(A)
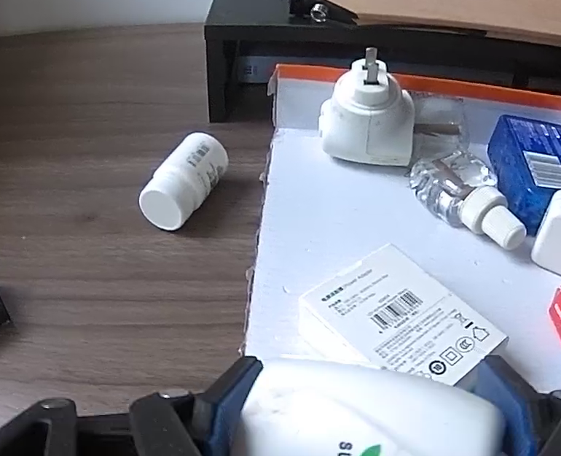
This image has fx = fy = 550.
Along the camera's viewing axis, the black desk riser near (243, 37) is 34.6 centimetres out.
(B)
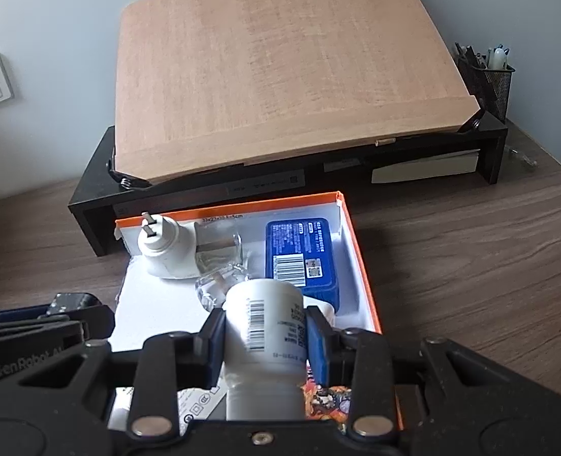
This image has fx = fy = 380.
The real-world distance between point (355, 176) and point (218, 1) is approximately 27.8 centimetres.
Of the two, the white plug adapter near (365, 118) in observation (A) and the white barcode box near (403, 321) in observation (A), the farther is the white plug adapter.
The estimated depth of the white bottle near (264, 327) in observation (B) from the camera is 12.1 centimetres.
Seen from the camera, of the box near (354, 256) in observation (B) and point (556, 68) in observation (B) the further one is point (556, 68) in observation (B).
